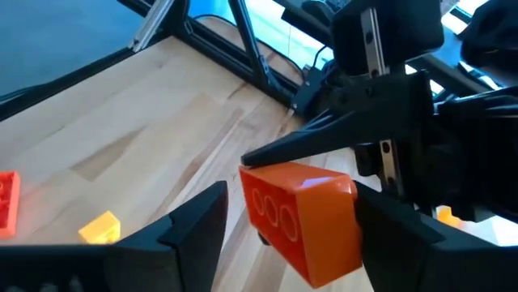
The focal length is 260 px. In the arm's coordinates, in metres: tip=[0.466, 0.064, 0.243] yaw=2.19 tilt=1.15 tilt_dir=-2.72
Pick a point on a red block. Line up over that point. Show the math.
Red block: pixel (10, 178)
Where the gripper would land: (289, 191)
Error right in the image: about -0.199 m
Error up in the image: about 0.096 m
Image right, in the arm's axes = (cos(yaw), sin(yaw)) = (cos(2.19), sin(2.19)) = (-0.580, 0.814)
Image up, in the arm's axes = (-sin(yaw), cos(yaw)) = (-0.814, -0.580)
Move = error right * image right + error up * image up = -0.199 * (-0.580, 0.814) + 0.096 * (-0.814, -0.580) = (0.037, -0.218) m
New position = tip + move = (0.466, 0.064) + (0.037, -0.218) = (0.503, -0.154) m
Length of the move = sqrt(0.037^2 + (-0.218)^2) = 0.221 m
Lined up to begin with (within 0.02 m)? 0.221 >= 0.02, so no
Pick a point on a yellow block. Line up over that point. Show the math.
Yellow block: pixel (99, 232)
Where the gripper would land: (289, 191)
Error right in the image: about -0.099 m
Error up in the image: about 0.054 m (as if seen from straight overhead; perspective puts the point's pixel below the landing spot)
Image right, in the arm's axes = (cos(yaw), sin(yaw)) = (cos(2.19), sin(2.19)) = (-0.580, 0.814)
Image up, in the arm's axes = (-sin(yaw), cos(yaw)) = (-0.814, -0.580)
Move = error right * image right + error up * image up = -0.099 * (-0.580, 0.814) + 0.054 * (-0.814, -0.580) = (0.013, -0.112) m
New position = tip + move = (0.466, 0.064) + (0.013, -0.112) = (0.479, -0.048) m
Length of the move = sqrt(0.013^2 + (-0.112)^2) = 0.113 m
Lined up to begin with (within 0.02 m)? 0.113 >= 0.02, so no
